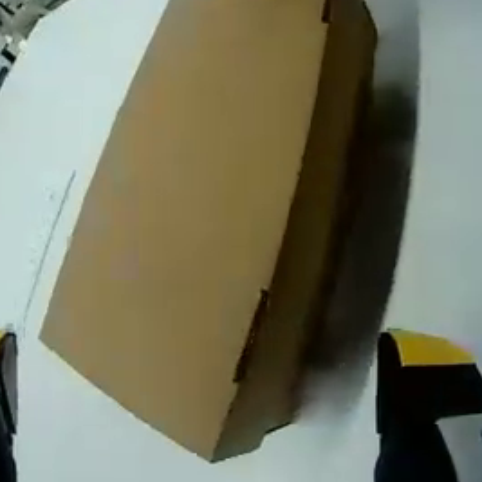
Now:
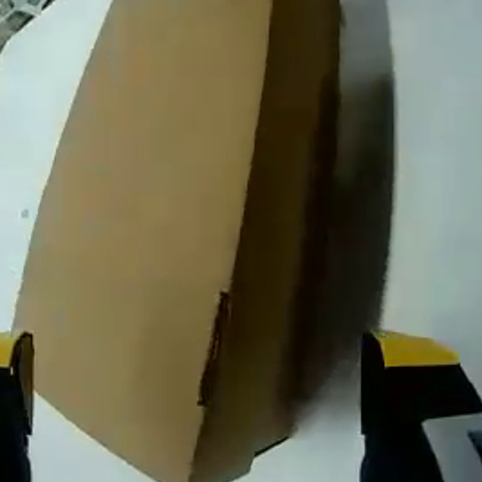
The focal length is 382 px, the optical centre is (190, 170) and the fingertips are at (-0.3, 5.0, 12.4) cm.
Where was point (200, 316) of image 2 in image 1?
[237, 307]
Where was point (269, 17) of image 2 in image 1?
[321, 57]
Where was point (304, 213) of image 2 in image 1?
[332, 217]
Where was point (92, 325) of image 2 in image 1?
[138, 311]
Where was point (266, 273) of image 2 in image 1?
[298, 271]
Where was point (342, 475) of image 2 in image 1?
[352, 466]
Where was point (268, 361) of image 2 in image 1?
[285, 351]
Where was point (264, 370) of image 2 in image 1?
[281, 359]
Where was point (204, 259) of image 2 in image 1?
[245, 259]
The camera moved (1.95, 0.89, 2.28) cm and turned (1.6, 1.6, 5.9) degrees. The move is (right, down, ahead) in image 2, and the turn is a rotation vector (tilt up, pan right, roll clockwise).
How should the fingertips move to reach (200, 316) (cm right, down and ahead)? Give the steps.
Match in image 1: (237, 307)
Lens distortion: too large to triangulate
Depth ≈ 12.2 cm
Right of the camera ≈ 0.3 cm
Down from the camera ≈ 4.9 cm
Offset = (right, down, depth) - fingertips = (0.3, 4.9, 12.2) - (-0.3, 5.0, 12.4) = (0.6, -0.1, -0.2) cm
If I closed now, would that point be between the fingertips? yes
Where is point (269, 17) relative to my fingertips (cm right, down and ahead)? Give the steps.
Match in image 1: (321, 57)
Lens distortion: noticeable, but triangulation still works here
With the camera's turn undone = (321, 57) rotated by (-1.6, -1.6, -5.9) degrees = (297, 57)
Parallax in y = 57 - 17 = 40 px
Pixels from centre = 57 - 170 = -113 px
Depth = (focal length · move down - pixels from centre · move ahead) / parallax = (382 · 0.89 - (-113) · 2.28) / 40 = (339.98 - (-257.64)) / 40 = 597.62 / 40 = 14.9 cm
Right of the camera ≈ 3.3 cm
Down from the camera ≈ -6.5 cm
Offset = (right, down, depth) - fingertips = (3.3, -6.5, 14.9) - (-0.3, 5.0, 12.4) = (3.6, -11.5, 2.5) cm
If I closed now, would that point be between the fingertips? no
